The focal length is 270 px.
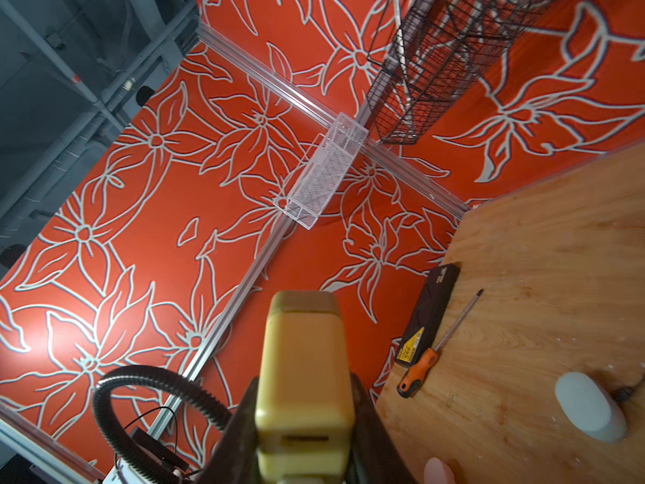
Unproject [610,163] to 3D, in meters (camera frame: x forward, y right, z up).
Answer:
(0.465, 0.462, 0.118)

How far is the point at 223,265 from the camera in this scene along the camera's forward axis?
0.711 metres

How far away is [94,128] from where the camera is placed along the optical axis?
189.2 centimetres

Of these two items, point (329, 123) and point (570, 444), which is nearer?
point (570, 444)

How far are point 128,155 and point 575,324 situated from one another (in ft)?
3.178

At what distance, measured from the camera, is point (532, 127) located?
0.541 meters

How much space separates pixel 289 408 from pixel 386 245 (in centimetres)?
77.0

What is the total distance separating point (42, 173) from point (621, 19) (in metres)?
2.803

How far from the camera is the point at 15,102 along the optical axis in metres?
1.887

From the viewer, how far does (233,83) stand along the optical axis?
2.593ft

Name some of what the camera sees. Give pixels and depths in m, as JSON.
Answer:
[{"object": "pale yellow square charger block", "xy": [304, 357], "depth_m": 0.076}]

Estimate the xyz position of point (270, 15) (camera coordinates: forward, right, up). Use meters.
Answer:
(0.641, -0.129, 0.515)

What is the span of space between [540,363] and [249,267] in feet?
1.978

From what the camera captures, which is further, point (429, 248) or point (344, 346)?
point (429, 248)

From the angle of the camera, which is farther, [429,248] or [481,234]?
[429,248]

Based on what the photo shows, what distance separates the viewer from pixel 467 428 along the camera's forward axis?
0.430 metres

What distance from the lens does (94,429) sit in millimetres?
607

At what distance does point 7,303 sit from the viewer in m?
0.602
